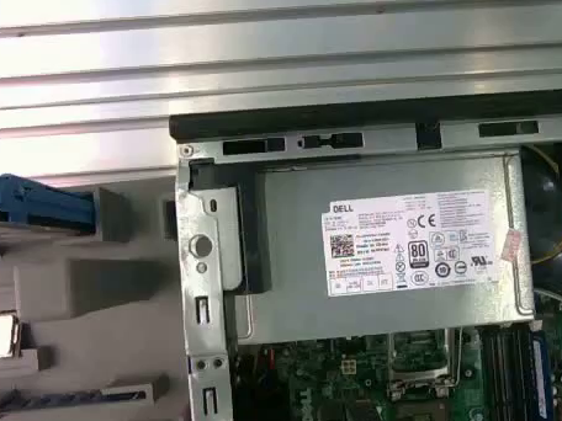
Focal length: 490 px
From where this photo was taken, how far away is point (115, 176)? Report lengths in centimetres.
38.9 centimetres
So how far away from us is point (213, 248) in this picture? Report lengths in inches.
8.2 inches
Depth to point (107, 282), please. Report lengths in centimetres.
28.1 centimetres
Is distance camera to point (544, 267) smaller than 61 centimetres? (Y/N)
Y
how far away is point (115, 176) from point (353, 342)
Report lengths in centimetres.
22.1 centimetres
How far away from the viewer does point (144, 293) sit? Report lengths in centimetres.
36.5 centimetres
